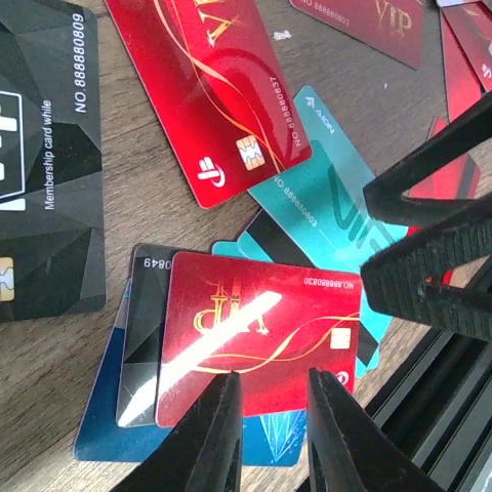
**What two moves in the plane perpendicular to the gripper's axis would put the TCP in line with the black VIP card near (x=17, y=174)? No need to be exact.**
left by 7 cm / up by 5 cm

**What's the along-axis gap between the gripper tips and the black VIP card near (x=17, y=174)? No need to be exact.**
3 cm

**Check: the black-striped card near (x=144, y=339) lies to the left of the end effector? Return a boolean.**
true

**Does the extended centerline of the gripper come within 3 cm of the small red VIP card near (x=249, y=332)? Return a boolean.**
true

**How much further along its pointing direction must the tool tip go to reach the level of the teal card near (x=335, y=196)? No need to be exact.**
9 cm

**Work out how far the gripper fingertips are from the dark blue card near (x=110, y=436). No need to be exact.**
6 cm

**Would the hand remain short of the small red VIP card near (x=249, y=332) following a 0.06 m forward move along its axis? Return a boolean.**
false

